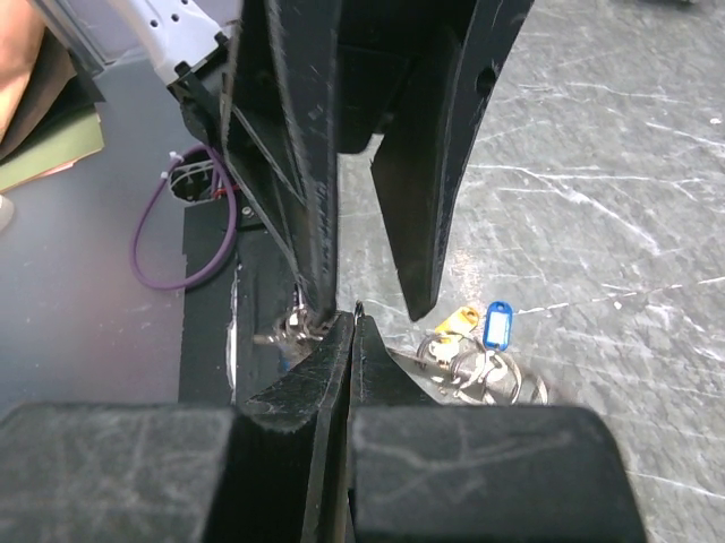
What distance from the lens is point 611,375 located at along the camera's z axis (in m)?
0.37

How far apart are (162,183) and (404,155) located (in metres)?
0.46

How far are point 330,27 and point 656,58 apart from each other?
579 mm

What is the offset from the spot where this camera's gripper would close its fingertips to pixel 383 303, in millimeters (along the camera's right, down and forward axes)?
(18, 15, 282)

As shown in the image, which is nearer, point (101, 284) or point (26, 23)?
point (101, 284)

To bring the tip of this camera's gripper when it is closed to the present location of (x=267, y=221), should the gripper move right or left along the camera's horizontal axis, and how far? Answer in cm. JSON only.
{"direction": "left", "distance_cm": 3.2}

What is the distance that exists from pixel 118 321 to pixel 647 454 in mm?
499

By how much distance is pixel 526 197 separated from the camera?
0.47 meters

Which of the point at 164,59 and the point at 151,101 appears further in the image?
the point at 151,101

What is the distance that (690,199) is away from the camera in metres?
0.44

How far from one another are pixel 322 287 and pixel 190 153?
49.1cm

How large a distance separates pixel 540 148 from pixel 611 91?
0.12 m

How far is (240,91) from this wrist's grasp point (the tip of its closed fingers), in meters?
0.09

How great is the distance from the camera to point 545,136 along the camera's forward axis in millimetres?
500

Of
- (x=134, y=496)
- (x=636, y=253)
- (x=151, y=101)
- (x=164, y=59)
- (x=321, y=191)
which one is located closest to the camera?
(x=134, y=496)

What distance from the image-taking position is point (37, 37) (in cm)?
67.4

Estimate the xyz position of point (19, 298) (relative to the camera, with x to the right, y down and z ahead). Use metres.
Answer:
(-0.393, 0.032, 0.493)

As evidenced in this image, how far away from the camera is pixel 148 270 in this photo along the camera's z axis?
0.48m

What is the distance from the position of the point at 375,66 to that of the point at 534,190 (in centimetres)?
35.3

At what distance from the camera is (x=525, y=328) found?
1.311 ft

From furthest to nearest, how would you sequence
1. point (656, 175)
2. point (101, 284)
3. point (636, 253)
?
point (101, 284) > point (656, 175) > point (636, 253)

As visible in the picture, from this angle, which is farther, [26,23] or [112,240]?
[26,23]

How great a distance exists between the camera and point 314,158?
0.13 metres

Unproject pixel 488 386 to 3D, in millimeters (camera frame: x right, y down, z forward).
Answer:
(101, 100, 380)

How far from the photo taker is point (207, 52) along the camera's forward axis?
0.40m

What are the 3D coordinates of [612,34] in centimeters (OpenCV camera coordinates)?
(30.8, -30.0, 56.2)

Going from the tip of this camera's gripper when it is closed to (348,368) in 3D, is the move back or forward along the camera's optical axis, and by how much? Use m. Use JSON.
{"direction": "back", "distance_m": 0.049}
